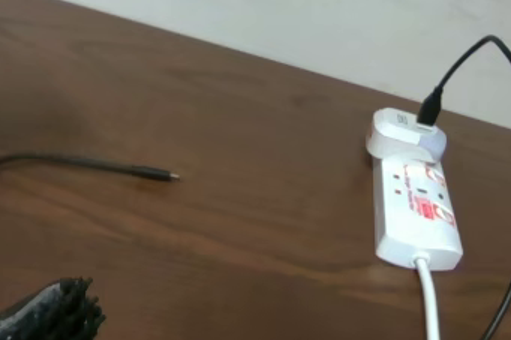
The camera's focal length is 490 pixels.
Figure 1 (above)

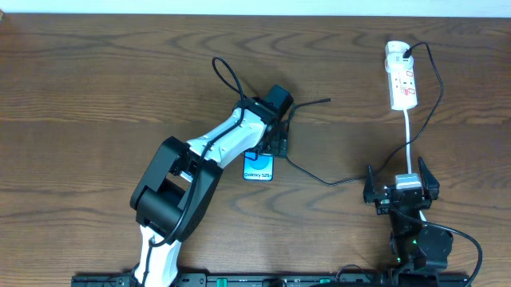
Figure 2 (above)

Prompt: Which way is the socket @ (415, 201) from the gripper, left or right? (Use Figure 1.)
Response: right

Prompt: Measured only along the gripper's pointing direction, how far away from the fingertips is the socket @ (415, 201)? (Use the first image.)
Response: 25.5 cm

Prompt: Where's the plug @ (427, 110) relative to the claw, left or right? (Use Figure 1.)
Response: right

